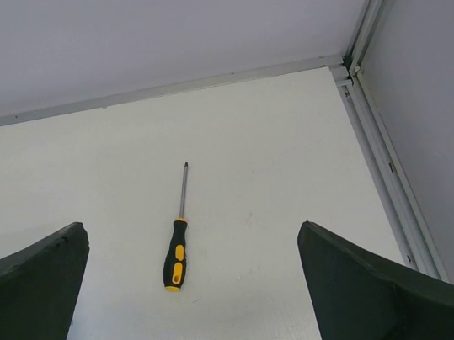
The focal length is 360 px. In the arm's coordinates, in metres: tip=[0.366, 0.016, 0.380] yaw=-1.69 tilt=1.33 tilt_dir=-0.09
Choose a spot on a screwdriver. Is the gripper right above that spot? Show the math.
Screwdriver: pixel (174, 263)
Going straight down, the gripper lands at: (226, 318)
Gap right in the image ≈ -0.067 m
Gap up in the image ≈ 0.068 m
Image right, in the arm's axes = (cos(yaw), sin(yaw)) = (cos(-1.69), sin(-1.69)) = (-0.119, -0.993)
Image up, in the arm's axes = (-sin(yaw), cos(yaw)) = (0.993, -0.119)
Move = gap right × image right + gap up × image up = -0.067 × (-0.119, -0.993) + 0.068 × (0.993, -0.119) = (0.075, 0.058) m
New position = tip + move = (0.366, 0.016) + (0.075, 0.058) = (0.441, 0.074) m
Distance to move = √(0.075² + 0.058²) = 0.095 m
Lined up (within 0.02 m)? 0.095 ≥ 0.02, so no
